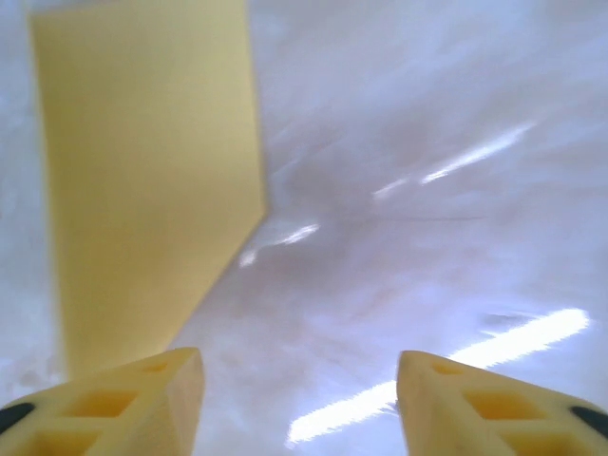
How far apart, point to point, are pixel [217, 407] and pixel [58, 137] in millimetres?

Looks like 137mm.

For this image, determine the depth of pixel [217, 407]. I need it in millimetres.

Estimated at 164mm.

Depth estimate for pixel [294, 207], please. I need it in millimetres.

153mm, roughly.

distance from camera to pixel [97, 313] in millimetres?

166mm.

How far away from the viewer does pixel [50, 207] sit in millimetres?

It's about 163mm away.

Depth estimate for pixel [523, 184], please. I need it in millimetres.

Around 143mm.

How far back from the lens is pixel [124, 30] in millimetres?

154mm.

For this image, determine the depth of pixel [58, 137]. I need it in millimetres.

Approximately 160mm.

